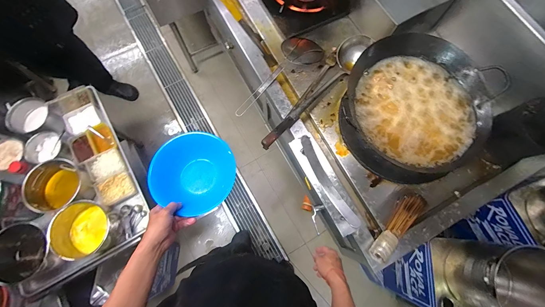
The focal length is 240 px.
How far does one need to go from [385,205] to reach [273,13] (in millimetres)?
831

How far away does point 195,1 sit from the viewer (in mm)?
1250

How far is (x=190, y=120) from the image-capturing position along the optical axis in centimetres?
172.7

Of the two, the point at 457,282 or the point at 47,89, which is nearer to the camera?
the point at 457,282

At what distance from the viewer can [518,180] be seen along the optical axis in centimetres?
78.3

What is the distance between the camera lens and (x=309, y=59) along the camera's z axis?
0.87 metres

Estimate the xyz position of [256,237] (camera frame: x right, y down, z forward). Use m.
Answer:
(-0.100, 0.531, 1.545)

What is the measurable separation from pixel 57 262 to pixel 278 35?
1.14 m

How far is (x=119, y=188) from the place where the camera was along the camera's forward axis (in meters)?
0.92

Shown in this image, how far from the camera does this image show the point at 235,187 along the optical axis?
5.130 feet

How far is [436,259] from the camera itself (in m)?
0.83

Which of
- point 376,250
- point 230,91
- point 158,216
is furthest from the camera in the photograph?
point 230,91

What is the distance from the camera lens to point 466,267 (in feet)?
2.29

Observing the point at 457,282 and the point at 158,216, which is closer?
the point at 158,216

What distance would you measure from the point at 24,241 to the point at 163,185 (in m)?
0.64

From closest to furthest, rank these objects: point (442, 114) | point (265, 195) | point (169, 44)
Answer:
point (442, 114) < point (265, 195) < point (169, 44)

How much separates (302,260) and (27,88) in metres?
2.21

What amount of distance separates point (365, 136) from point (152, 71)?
170.2 cm

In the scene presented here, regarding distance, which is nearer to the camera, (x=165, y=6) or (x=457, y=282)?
(x=457, y=282)

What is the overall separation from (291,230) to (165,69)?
4.849 feet

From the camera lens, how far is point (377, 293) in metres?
1.45

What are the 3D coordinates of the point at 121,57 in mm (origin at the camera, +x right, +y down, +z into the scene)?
(-1292, -825, 2093)

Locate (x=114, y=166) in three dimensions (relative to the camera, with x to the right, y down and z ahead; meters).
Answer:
(-0.593, 0.047, 0.914)
